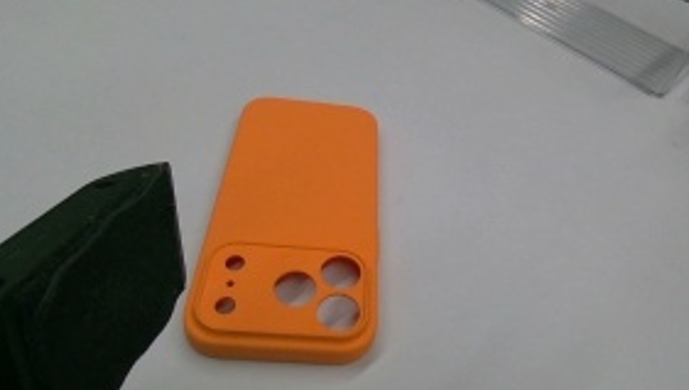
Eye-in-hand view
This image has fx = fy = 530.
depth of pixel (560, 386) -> 8.3 inches
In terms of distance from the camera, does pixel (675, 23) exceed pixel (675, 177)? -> yes
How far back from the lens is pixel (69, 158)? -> 11.0 inches
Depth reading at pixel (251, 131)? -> 11.3 inches
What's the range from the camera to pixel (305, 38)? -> 14.9 inches
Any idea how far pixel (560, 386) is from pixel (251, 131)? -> 7.6 inches
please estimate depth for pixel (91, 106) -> 12.1 inches
